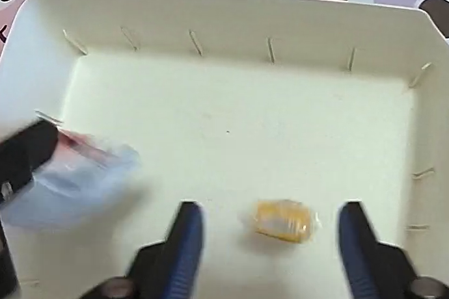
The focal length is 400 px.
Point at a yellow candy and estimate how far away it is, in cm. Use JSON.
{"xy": [283, 219], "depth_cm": 24.3}
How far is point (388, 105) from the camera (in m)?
0.29
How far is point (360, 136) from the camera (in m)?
0.29
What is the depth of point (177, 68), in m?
0.32
